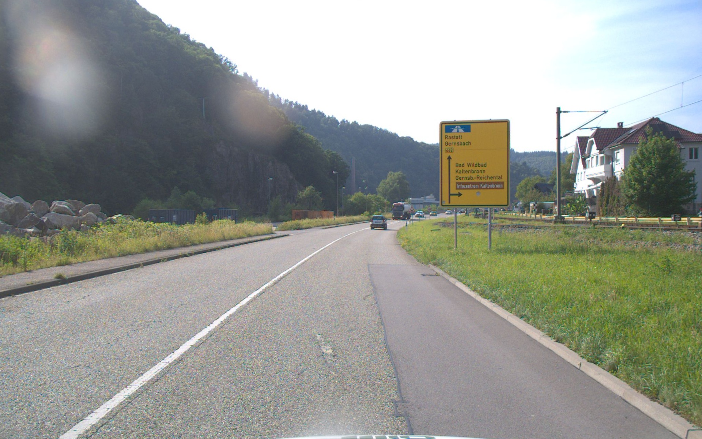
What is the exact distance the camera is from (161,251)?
22234 millimetres

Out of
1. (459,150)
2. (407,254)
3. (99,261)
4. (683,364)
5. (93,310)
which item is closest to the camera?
(683,364)

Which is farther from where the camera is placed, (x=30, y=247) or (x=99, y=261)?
(x=99, y=261)

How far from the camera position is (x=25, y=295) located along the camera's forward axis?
11.0 meters

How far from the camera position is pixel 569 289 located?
1051cm

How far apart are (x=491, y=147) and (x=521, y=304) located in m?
12.6

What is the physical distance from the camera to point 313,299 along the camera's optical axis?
11370 millimetres

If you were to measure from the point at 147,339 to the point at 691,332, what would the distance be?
20.0 ft

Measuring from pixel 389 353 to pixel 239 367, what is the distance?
1785 mm

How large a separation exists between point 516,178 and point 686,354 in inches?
634

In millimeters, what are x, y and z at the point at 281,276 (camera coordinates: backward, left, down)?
(-15338, 1962, 1502)

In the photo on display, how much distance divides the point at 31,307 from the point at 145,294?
2.17 m

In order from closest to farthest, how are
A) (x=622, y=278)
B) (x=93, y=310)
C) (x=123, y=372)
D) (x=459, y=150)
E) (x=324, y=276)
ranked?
1. (x=123, y=372)
2. (x=93, y=310)
3. (x=622, y=278)
4. (x=324, y=276)
5. (x=459, y=150)

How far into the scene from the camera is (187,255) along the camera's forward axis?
2109 centimetres

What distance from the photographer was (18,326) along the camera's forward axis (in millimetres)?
7955

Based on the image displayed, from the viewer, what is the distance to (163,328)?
800 centimetres

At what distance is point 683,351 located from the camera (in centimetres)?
556

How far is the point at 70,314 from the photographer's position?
9.03m

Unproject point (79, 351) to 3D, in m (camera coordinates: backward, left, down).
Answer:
(-6.64, 3.11, 1.46)

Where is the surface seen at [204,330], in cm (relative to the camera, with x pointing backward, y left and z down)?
(-804, 208, 149)

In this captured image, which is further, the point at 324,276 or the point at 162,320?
the point at 324,276

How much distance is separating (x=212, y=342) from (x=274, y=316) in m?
1.90

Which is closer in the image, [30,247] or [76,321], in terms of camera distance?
[76,321]
